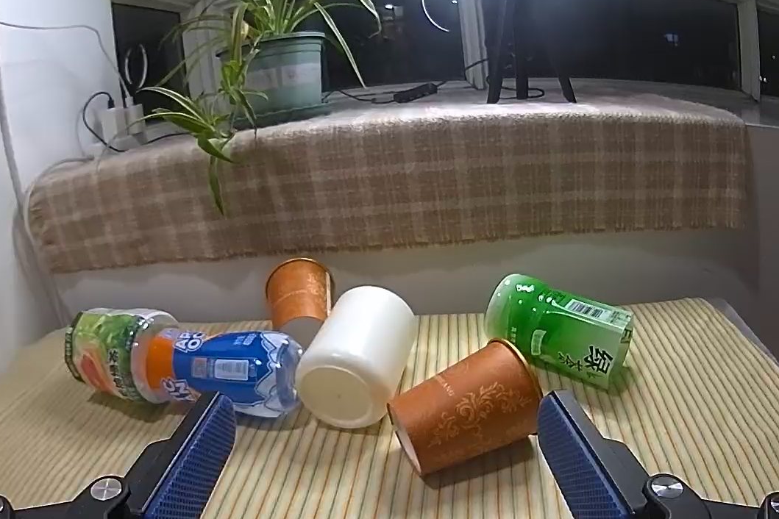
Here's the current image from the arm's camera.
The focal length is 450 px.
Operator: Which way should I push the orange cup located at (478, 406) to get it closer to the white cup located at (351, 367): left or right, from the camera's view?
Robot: Left.
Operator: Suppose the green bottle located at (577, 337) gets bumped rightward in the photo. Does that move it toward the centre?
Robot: No.
